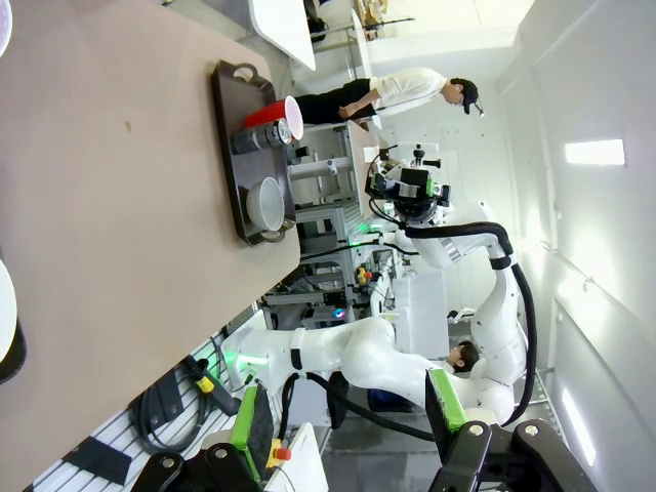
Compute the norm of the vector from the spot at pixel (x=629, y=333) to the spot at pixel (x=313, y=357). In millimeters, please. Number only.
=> 2471
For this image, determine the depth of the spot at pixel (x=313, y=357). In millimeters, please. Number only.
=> 828
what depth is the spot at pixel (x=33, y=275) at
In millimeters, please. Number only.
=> 333
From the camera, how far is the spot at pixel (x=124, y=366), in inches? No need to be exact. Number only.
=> 18
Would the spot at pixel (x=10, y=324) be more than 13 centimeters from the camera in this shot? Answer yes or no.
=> yes
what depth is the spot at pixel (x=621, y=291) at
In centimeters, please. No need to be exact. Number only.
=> 204
